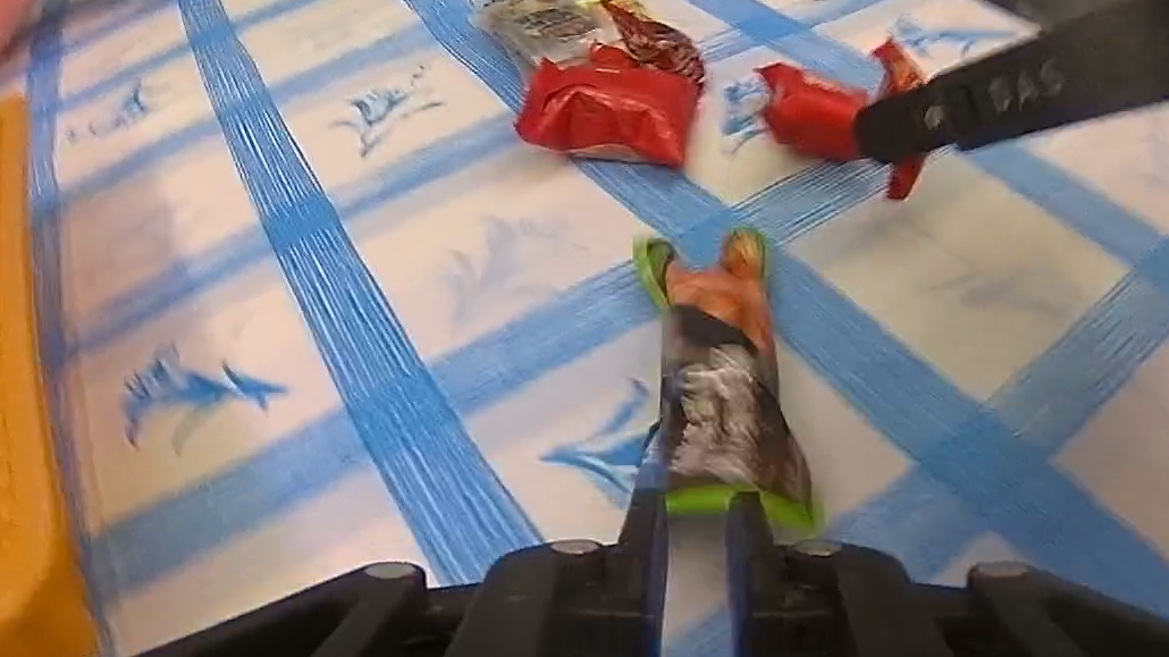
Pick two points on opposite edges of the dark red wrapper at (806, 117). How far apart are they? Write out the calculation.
True size: about 2.8 cm
Endpoints: (794, 150), (822, 79)
Size in the image = sqrt((822 - 794)^2 + (150 - 79)^2) = 76 px
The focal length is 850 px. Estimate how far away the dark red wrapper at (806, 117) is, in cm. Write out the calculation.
Depth = focal length * true size / size in the image = 850 * 2.8 / 76 = 31.3 cm
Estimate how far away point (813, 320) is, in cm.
25.7
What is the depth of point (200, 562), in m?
0.195
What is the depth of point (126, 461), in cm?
21.8
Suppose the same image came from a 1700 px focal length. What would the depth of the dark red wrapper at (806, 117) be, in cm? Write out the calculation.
Depth = focal length * true size / size in the image = 1700 * 2.8 / 76 = 62.6 cm
